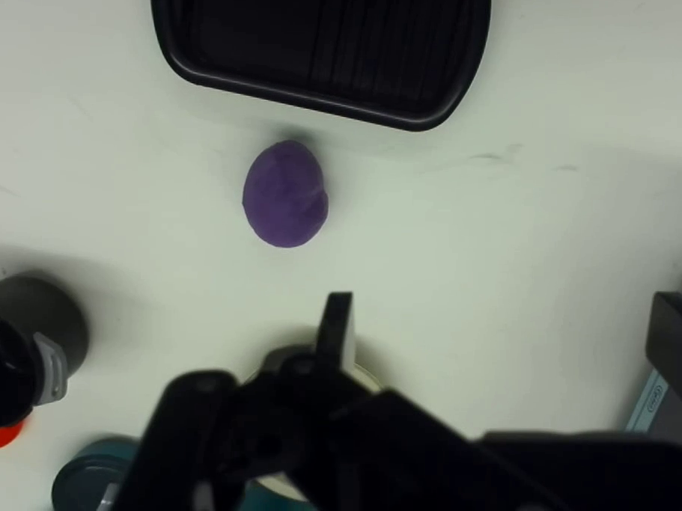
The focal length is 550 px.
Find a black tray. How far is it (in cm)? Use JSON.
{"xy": [350, 44], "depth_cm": 45.1}
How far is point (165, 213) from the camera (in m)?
0.499
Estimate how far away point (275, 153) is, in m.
0.443
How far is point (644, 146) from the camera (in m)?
0.476
